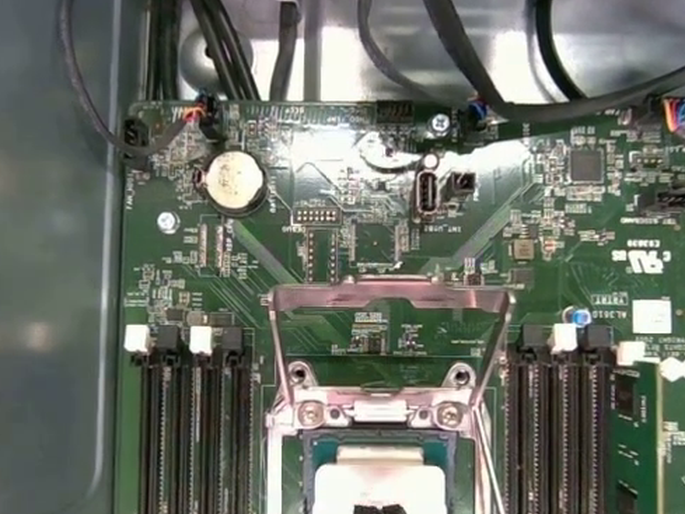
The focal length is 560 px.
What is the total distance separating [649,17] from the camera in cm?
21.6

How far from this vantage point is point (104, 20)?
190mm

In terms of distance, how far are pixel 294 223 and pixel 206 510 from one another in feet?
0.336

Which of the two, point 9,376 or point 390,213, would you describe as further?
point 390,213

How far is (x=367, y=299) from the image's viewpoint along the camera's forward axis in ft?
0.620

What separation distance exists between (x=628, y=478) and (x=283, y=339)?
119mm

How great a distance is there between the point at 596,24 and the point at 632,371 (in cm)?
13.4

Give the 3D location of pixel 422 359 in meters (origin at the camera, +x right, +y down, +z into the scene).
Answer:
(0.027, 0.035, 0.188)

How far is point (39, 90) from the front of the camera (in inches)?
5.88

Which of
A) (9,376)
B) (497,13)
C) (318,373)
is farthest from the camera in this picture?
(497,13)

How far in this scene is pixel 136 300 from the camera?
192 mm

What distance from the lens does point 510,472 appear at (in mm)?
181

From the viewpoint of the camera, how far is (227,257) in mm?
194

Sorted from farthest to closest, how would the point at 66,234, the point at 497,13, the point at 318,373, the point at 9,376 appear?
the point at 497,13 > the point at 318,373 > the point at 66,234 > the point at 9,376

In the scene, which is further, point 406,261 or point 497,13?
point 497,13

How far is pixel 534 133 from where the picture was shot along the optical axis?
197 millimetres

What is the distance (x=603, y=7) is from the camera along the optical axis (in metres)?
0.216

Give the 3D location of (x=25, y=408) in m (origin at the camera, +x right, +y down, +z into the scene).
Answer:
(-0.082, 0.039, 0.140)

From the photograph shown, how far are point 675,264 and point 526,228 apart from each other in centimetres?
5.4

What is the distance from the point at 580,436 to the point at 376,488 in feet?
0.234

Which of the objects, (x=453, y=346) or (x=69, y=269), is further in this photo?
(x=453, y=346)

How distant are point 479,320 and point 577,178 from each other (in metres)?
0.061

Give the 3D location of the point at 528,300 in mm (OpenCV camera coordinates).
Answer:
(64, 15, 190)
